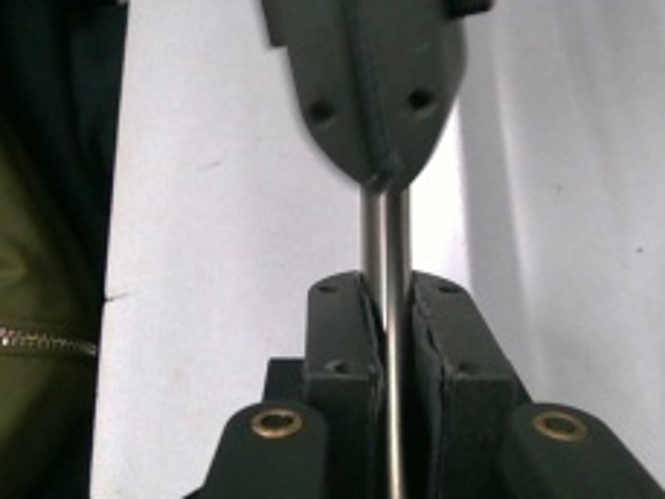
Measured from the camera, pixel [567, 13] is 0.159 metres away.
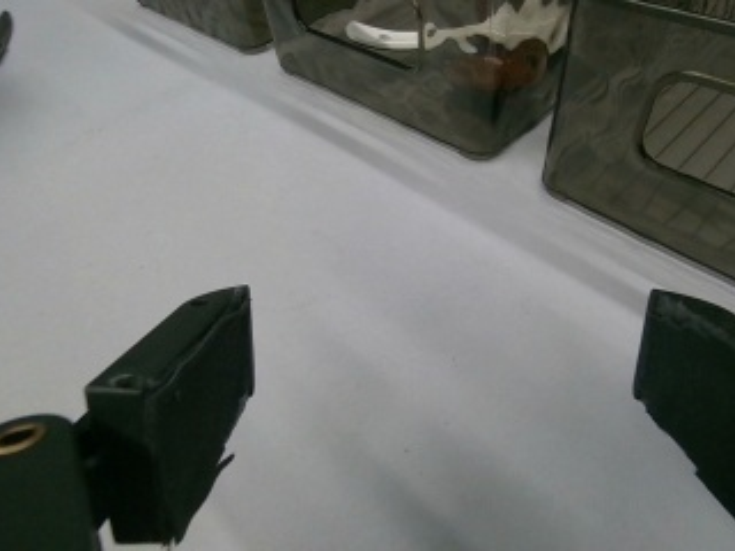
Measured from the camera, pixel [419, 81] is 0.210 metres away.
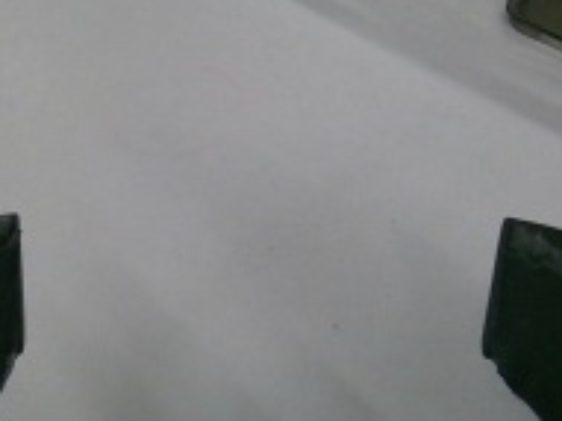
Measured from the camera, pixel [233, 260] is 0.152 metres away.
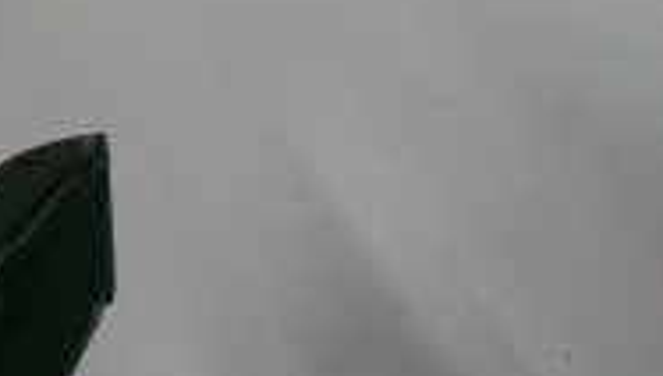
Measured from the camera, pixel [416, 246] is 0.162 metres away.
